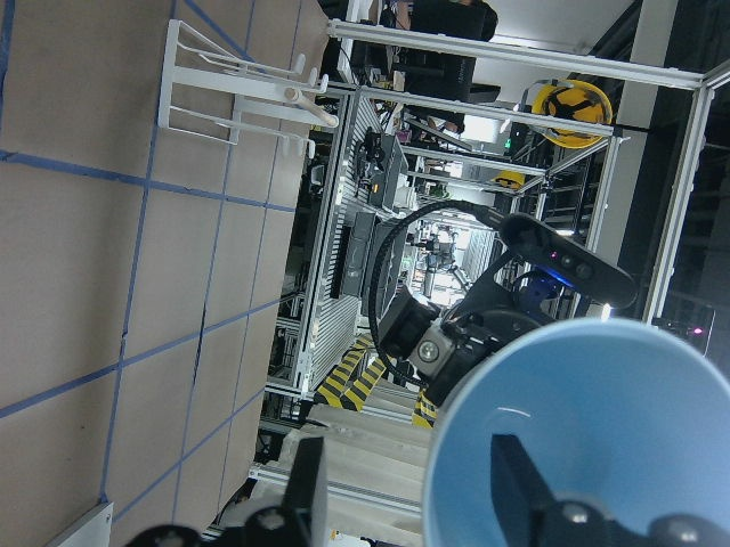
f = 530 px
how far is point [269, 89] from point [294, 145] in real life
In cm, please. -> I get 63.1 centimetres.
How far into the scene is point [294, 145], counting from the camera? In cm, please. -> 125.7 centimetres or so.
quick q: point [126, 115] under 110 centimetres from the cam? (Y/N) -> Y
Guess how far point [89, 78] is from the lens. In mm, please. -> Its depth is about 529 millimetres.
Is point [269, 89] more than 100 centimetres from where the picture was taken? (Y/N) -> N
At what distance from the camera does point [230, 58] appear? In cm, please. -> About 75.5 centimetres from the camera.
